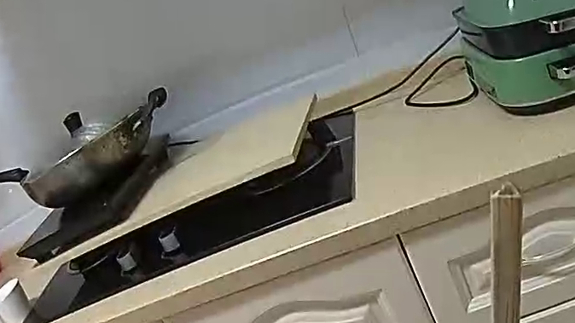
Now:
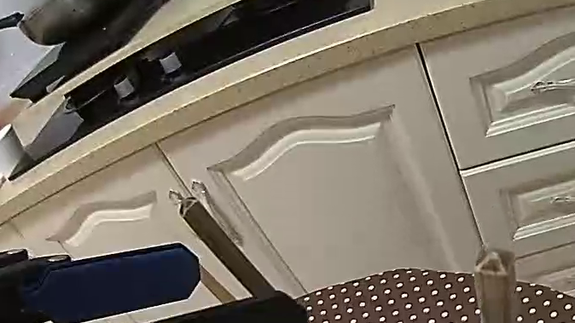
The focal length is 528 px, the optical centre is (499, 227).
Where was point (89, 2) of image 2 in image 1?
[89, 172]
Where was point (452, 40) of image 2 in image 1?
[429, 229]
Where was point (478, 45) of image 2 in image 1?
[453, 232]
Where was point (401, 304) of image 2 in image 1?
out of view
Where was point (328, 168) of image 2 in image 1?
out of view
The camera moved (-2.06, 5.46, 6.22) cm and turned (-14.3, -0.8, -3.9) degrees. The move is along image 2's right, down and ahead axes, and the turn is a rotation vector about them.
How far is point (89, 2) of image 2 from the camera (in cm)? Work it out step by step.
Same point in image 1: (89, 172)
Lens distortion: too large to triangulate
Depth: about 62.8 cm
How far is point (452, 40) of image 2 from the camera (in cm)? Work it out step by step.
Same point in image 1: (429, 229)
Lens distortion: too large to triangulate
Depth: about 62.5 cm
